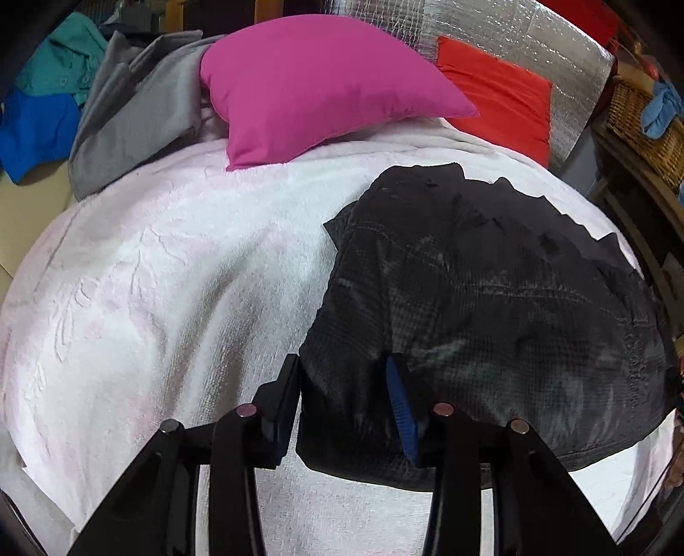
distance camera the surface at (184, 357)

~155 millimetres.

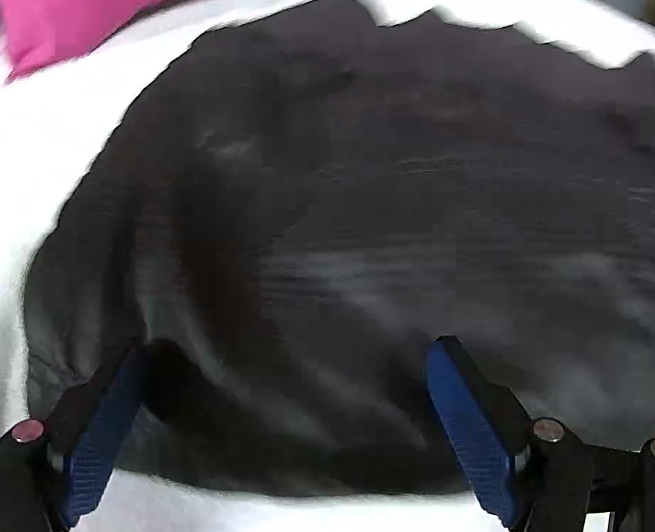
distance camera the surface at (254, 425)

~123 millimetres.

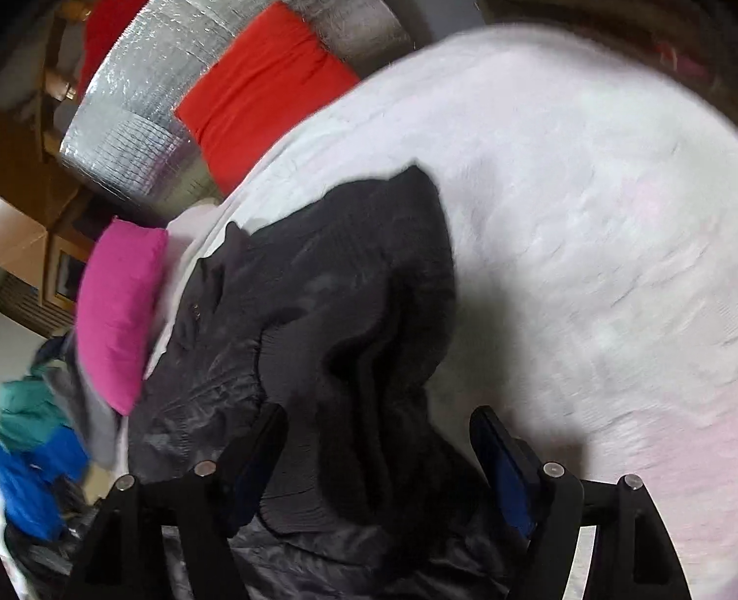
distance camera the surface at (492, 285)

~149 millimetres.

